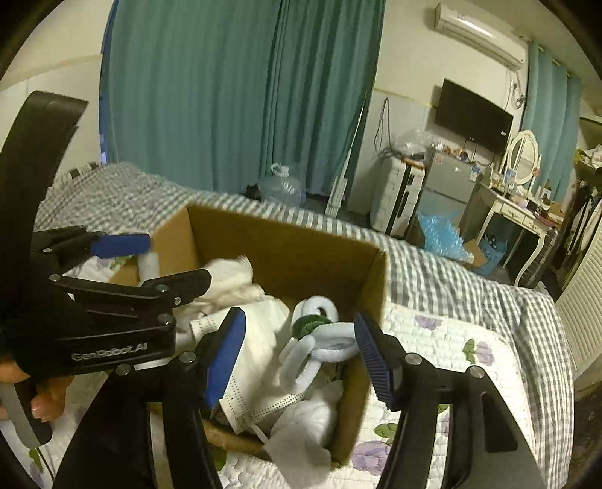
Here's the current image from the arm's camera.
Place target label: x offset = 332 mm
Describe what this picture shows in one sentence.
A black gripper with blue pads reaches over an open cardboard box of white items on a bed, with teal curtains, a suitcase, a wall-mounted TV and a dressing table in the room behind.
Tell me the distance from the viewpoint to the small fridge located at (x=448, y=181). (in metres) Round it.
1.4 meters
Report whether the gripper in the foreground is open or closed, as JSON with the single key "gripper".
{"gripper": "open"}
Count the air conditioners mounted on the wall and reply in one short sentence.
There is one air conditioner on the wall.
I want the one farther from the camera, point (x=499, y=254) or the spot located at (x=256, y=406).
point (x=499, y=254)
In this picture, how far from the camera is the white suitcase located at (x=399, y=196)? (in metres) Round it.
1.5 meters
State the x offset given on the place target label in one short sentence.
The x offset is 332 mm.
